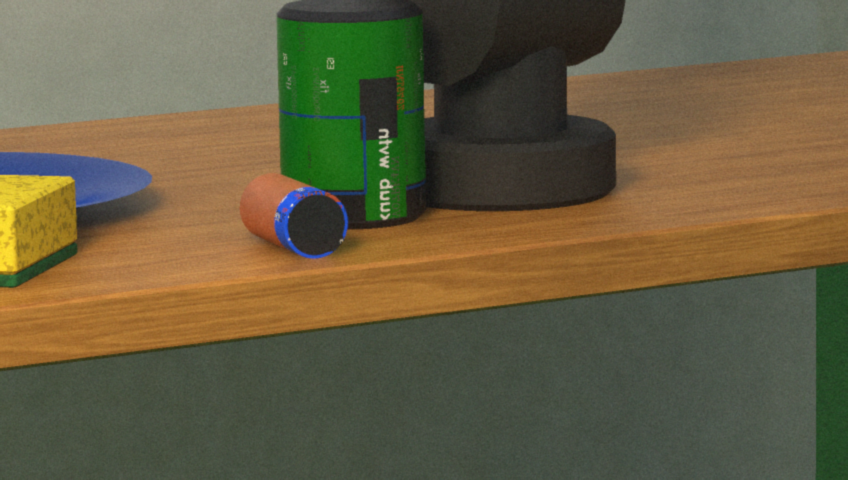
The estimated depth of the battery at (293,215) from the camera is 5.6 ft.
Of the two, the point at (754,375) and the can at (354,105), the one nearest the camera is the can at (354,105).
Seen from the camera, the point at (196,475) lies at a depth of 8.1 ft.
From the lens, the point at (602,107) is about 7.2 ft away.
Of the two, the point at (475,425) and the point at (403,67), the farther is the point at (475,425).
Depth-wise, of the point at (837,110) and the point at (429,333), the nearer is the point at (837,110).
